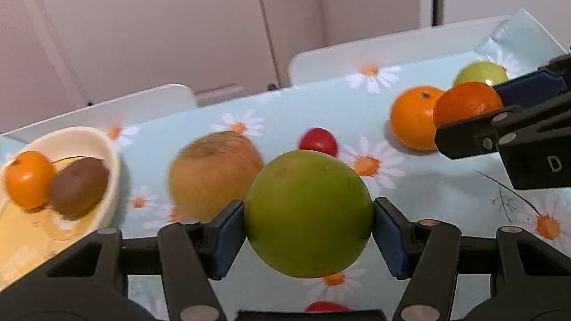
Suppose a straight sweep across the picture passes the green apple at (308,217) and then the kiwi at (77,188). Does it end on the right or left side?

Left

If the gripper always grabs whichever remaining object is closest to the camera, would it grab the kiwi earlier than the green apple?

No

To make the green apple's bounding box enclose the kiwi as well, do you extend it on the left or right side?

Left

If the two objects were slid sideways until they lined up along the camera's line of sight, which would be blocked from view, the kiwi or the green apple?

The kiwi

